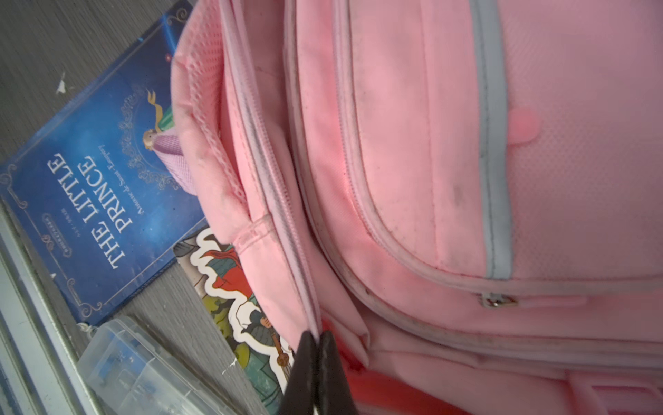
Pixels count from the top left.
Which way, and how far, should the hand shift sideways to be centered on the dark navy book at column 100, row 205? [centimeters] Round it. The lateral shift required before the jaws line up with the dark navy book at column 100, row 205 is 18 cm left.
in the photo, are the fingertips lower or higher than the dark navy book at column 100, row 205 In the photo, the fingertips appear lower than the dark navy book at column 100, row 205.
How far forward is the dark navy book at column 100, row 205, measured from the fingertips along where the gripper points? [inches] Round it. Moving straight along its axis, the tool tip reaches the level of the dark navy book at column 100, row 205 after 4 in.
